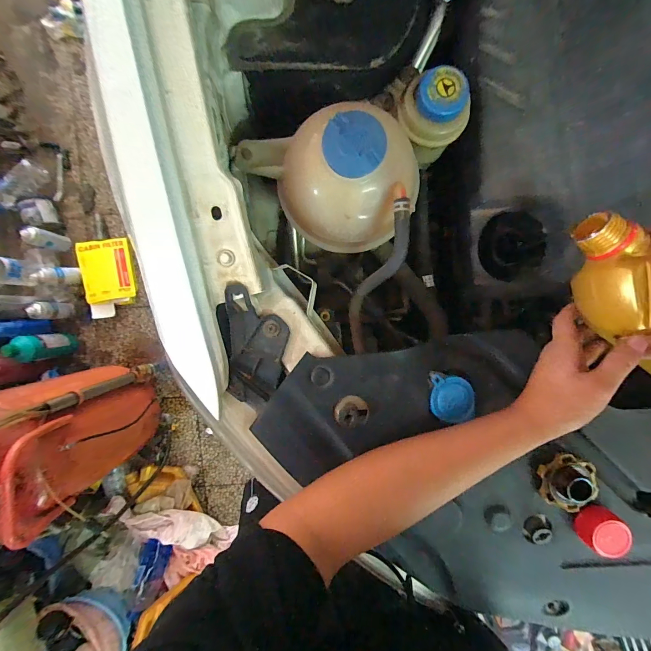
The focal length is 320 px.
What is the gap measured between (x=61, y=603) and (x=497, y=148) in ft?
5.808

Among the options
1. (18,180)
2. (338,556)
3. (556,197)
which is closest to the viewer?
(338,556)

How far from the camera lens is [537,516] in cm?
38.1

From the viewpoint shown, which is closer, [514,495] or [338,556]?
[338,556]

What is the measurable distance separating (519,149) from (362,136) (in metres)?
0.252

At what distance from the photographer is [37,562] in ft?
3.685

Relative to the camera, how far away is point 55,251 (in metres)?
1.253

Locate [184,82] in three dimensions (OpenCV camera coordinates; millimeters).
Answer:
(-133, -230, 307)

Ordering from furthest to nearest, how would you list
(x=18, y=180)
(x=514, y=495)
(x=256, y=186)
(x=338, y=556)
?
(x=18, y=180) > (x=256, y=186) > (x=514, y=495) > (x=338, y=556)

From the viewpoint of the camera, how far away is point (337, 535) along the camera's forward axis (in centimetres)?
29.3

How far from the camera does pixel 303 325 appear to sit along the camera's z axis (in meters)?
0.351

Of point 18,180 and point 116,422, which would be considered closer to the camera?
point 116,422

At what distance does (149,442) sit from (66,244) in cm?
85.7

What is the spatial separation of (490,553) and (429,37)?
651 millimetres

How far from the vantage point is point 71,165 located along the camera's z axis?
4.480 feet

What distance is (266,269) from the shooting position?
352mm

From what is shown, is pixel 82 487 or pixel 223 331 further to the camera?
pixel 82 487

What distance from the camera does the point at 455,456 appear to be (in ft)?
1.054

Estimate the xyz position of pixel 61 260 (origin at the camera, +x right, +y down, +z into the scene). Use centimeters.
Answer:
(-103.6, -25.7, 127.3)

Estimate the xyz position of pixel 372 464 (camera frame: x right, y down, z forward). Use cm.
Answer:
(4.6, 13.8, 32.2)

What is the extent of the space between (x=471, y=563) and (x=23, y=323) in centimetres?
160.6

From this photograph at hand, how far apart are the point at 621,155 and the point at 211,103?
490mm

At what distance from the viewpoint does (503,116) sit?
0.413 m
